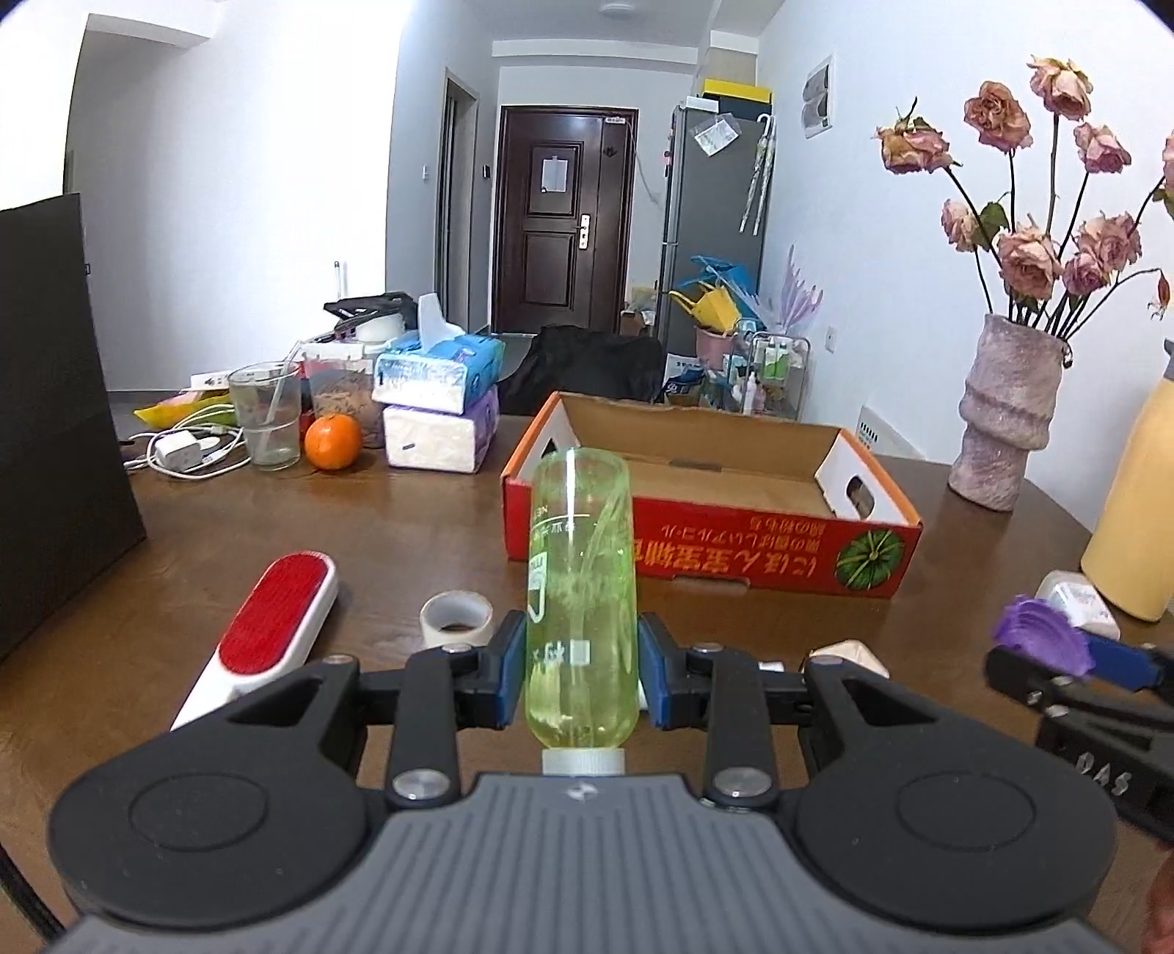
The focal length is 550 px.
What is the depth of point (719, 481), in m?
0.589
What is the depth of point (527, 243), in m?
4.472
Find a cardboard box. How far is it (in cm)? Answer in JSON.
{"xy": [723, 521], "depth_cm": 38.8}
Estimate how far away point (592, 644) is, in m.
0.131
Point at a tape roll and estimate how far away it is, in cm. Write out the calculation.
Pixel: (450, 617)
Edge pixels: (419, 620), (492, 617)
Apparent size = √((492 − 419)² + (620 − 617)²) = 73 px
True size ≈ 4.6 cm
Distance = focal length × true size / apparent size = 550 × 4.6 / 73 = 34.7 cm
